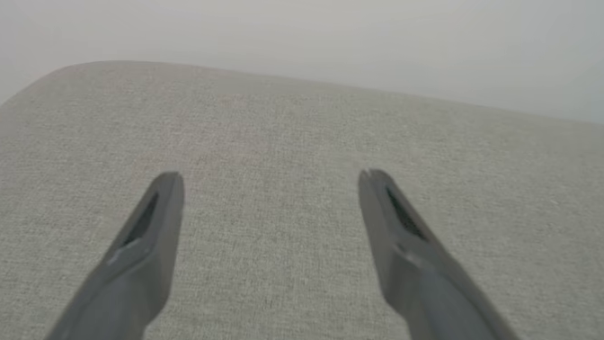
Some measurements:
Looking through the camera, the spot at pixel (156,21) is about 23.4 inches away.
Of the spot at pixel (149,260) and the spot at pixel (553,335), the more remote from the camera is the spot at pixel (553,335).
Checking the spot at pixel (254,332) against the spot at pixel (213,24), the one with less depth is the spot at pixel (254,332).
The depth of the spot at pixel (137,138) is 13.2 inches.
From where the picture was taken, the spot at pixel (283,73) is about 24.9 inches away.
